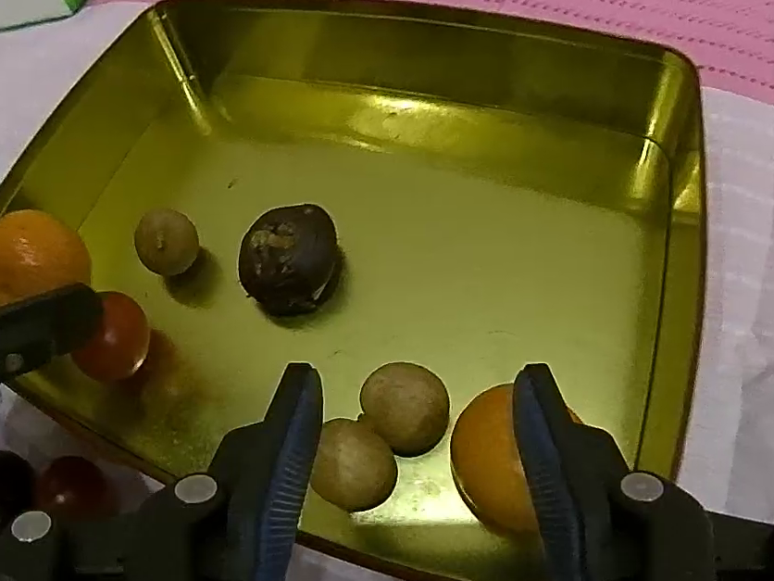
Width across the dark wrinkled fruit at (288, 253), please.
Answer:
Just about 3.5 cm.
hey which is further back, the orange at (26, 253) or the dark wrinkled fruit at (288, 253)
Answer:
Farther: the dark wrinkled fruit
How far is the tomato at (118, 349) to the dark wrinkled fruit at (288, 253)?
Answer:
Roughly 6.6 cm.
